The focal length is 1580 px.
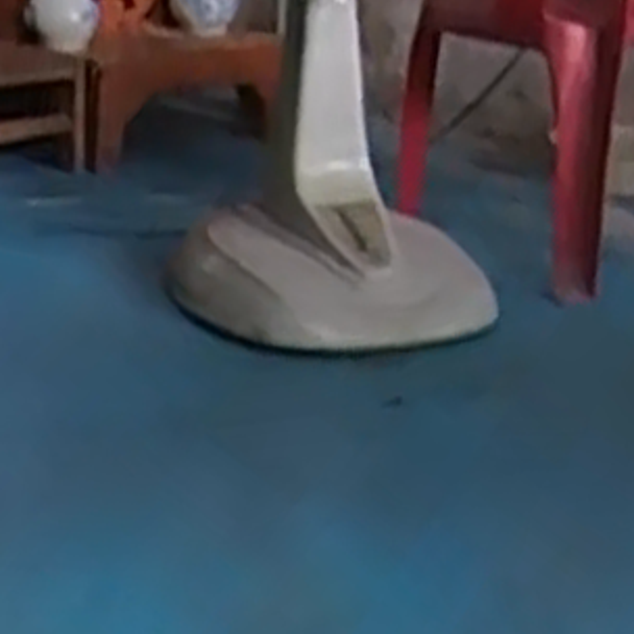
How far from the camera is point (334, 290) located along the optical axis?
5.008 ft

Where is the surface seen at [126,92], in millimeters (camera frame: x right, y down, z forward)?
(-263, -309, 2178)

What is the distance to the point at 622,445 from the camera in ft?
4.704

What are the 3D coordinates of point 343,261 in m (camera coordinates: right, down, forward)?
(0.025, -0.054, 1.538)

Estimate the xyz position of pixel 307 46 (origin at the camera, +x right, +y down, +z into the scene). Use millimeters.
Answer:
(-9, -263, 1526)

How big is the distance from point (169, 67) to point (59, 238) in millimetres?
503

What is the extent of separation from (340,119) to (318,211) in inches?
3.73

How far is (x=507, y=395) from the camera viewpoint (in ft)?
4.915

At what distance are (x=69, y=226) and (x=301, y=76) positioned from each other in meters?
0.404

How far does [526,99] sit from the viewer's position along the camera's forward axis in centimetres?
212.8

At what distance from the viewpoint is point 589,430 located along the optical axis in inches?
56.94

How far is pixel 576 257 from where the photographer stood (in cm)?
165.7

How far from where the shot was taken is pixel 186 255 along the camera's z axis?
1.566m

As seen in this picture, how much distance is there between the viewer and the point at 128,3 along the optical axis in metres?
2.156

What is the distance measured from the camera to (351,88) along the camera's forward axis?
1553mm
